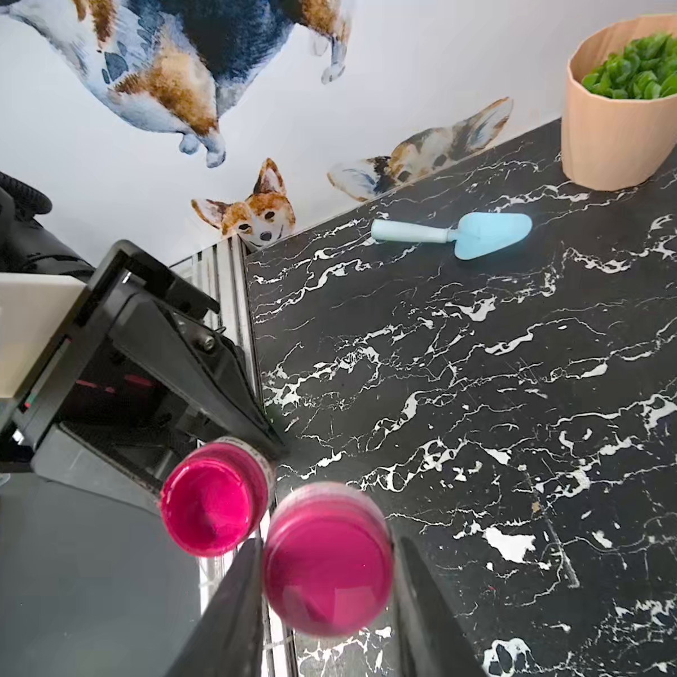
<question>What's the camera depth reading for the pink lid at (330, 546)?</question>
<answer>Somewhere near 86 millimetres.</answer>
<question>How much is the width of the pink lid at (330, 546)?</question>
<answer>Close to 29 millimetres.</answer>
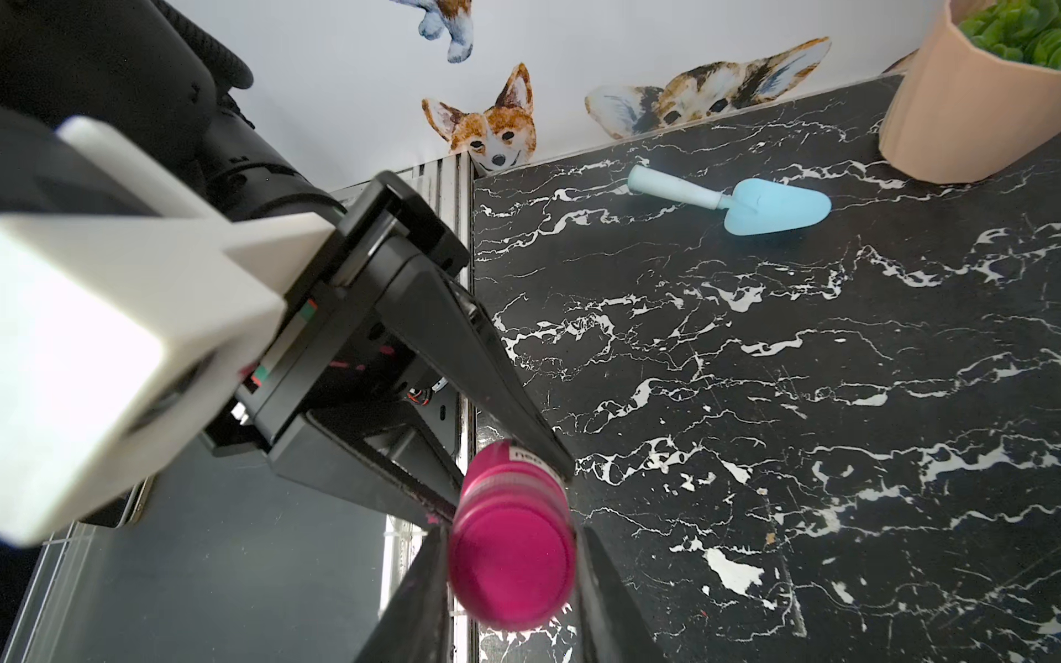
<question>What's the camera depth reading for the pink lid?</question>
<answer>Somewhere near 85 millimetres.</answer>
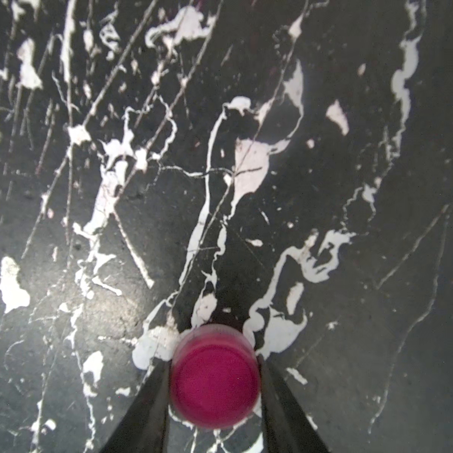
<question>What's the camera depth reading for the pink lid?</question>
<answer>Somewhere near 87 millimetres.</answer>
